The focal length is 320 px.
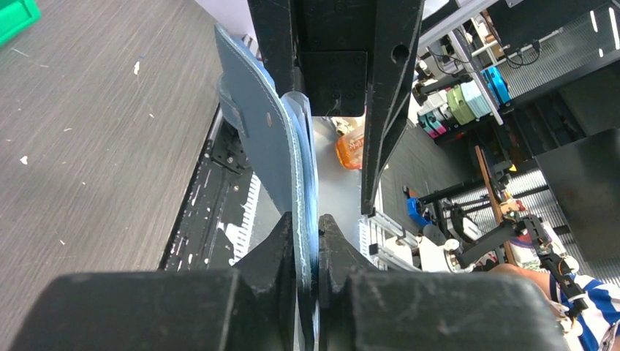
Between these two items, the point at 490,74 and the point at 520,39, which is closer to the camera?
the point at 520,39

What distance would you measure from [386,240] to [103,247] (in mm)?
730

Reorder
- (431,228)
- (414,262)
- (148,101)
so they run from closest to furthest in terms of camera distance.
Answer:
(148,101)
(414,262)
(431,228)

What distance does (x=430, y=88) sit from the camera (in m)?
1.411

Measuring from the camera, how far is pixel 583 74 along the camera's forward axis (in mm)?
3773

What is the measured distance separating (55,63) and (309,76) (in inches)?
17.14

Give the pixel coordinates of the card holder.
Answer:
(256,146)

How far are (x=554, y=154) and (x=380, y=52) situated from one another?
14.356 ft

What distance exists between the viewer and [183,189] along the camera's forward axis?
507 mm

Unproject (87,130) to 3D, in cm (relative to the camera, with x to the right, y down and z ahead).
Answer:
(-30.6, -6.5, 43.0)

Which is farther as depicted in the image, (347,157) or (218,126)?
(347,157)

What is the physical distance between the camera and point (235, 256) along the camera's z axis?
20.72 inches

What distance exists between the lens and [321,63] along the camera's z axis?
0.186 metres

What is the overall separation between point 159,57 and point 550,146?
486.3 cm

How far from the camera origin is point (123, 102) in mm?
486

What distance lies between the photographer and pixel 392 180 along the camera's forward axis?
127.54 inches

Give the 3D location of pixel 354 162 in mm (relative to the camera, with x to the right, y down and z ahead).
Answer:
(126, -41, 883)

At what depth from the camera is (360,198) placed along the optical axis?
0.912 meters
